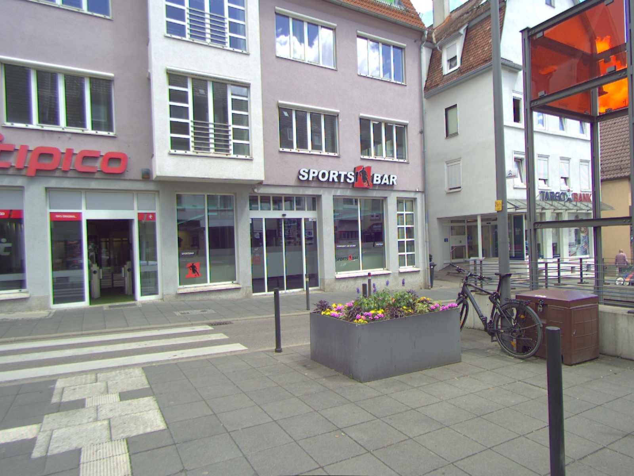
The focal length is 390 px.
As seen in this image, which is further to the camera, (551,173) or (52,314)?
(551,173)

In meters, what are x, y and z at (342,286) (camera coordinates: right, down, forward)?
(0.95, 1.70, 14.17)

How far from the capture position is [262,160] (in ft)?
41.6

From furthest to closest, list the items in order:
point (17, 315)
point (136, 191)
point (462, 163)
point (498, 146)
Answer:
1. point (462, 163)
2. point (136, 191)
3. point (17, 315)
4. point (498, 146)

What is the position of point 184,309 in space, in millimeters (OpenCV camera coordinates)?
(-3252, 1674, 9616)

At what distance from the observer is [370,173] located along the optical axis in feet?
48.2

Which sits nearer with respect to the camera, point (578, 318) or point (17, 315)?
point (578, 318)

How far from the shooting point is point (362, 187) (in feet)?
48.1

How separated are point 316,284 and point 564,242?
51.4 feet

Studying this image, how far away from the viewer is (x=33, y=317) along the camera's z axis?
8490 millimetres

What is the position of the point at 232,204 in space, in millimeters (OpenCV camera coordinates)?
(-2657, -1001, 12434)

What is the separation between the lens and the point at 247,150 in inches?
462

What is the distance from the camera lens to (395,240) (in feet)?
50.7

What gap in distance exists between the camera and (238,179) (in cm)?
1214

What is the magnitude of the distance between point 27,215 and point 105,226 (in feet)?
29.3

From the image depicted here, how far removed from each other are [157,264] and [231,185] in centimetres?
311

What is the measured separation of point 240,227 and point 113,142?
13.4 ft

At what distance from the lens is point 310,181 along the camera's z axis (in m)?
13.5

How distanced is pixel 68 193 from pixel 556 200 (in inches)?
854

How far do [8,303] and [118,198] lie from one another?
345cm

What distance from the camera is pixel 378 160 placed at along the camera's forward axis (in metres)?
15.0

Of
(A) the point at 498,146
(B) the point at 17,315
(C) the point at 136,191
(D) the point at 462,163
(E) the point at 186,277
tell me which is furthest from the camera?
(D) the point at 462,163

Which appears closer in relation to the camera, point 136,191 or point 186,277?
point 136,191
